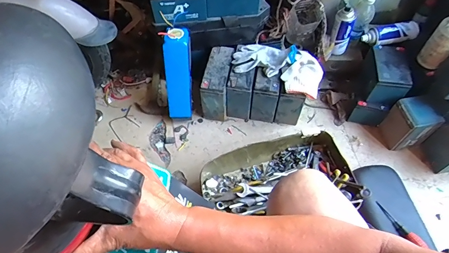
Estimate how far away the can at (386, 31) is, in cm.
98.5
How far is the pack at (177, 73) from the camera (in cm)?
98.7
